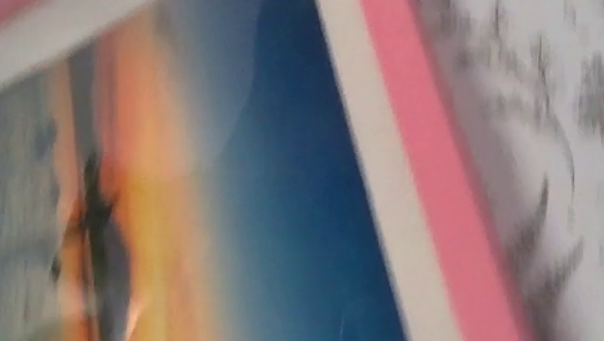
The photo places the surface at (513, 69) at a depth of 10 in.
The direct distance between the surface at (345, 207) and the surface at (513, 69) works out to 4 in.
The surface at (460, 270) appears at a camera distance of 9 in.
